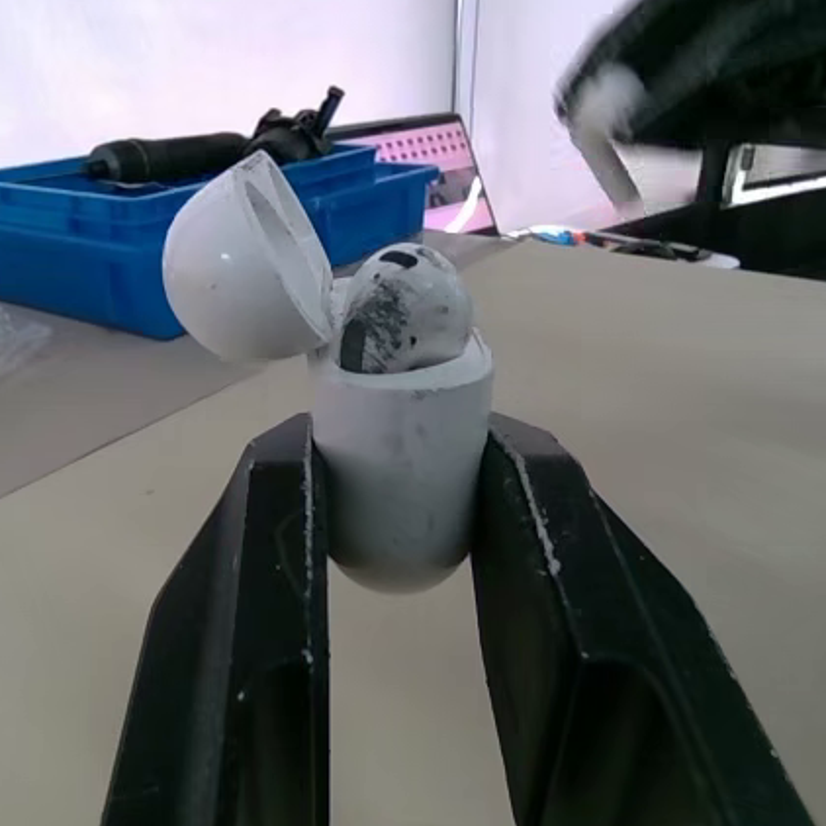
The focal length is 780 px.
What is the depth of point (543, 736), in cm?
6.4
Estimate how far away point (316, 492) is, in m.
0.077
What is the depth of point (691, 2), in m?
0.156
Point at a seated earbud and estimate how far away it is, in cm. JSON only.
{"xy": [400, 306], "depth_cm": 7.8}
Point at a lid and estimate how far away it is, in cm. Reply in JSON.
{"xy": [247, 257], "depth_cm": 7.3}
